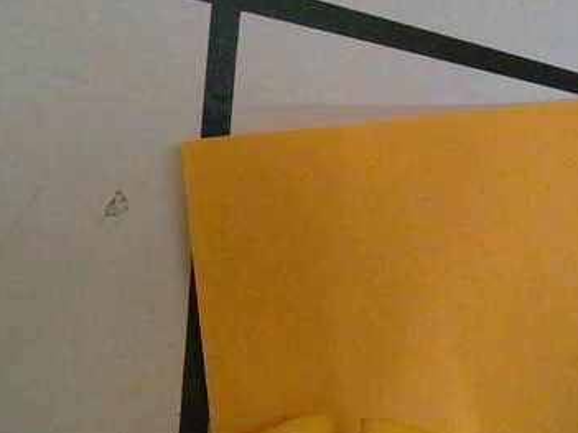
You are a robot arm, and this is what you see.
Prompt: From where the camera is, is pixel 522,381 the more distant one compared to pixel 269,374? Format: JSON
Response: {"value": true}

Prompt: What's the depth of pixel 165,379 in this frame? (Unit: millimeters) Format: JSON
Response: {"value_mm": 83}

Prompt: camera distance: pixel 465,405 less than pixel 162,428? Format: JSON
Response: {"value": false}

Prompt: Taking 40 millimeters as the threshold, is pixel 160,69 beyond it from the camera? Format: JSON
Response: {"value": true}

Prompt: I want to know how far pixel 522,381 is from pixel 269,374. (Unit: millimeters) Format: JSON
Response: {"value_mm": 52}

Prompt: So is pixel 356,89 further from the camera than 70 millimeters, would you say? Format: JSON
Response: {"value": true}

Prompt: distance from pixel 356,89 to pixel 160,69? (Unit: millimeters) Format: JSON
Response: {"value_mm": 29}

